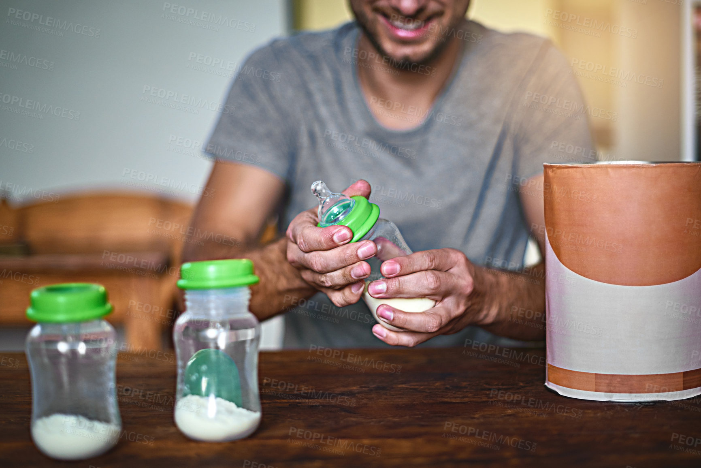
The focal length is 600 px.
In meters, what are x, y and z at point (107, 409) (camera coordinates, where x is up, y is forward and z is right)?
(-0.18, 0.61, -0.25)

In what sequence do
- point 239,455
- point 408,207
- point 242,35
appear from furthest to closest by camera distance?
1. point 242,35
2. point 408,207
3. point 239,455

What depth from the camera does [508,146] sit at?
145 centimetres

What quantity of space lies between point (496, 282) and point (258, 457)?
0.57 m

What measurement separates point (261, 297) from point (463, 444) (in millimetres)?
660

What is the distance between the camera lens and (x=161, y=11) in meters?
2.81

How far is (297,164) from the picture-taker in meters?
1.47

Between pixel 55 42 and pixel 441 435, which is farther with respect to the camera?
pixel 55 42

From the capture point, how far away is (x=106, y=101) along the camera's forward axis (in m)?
2.86

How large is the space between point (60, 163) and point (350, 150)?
2.05 meters

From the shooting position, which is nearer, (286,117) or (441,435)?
(441,435)

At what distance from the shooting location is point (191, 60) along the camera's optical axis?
281 centimetres

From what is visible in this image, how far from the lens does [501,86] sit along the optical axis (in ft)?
4.79

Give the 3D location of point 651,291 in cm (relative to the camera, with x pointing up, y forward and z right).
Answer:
(-7, 67, 34)

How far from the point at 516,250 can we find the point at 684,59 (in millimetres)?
2379

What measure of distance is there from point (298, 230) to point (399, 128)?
63cm

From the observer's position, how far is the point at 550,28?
3207 millimetres

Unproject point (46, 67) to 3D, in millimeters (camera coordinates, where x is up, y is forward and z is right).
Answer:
(804, 2879, -1470)

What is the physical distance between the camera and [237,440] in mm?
627

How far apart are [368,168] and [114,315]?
1415 mm

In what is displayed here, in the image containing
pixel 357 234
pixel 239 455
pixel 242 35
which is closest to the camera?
pixel 239 455

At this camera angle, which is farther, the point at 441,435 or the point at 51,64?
the point at 51,64

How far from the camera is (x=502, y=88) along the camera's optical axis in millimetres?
1458
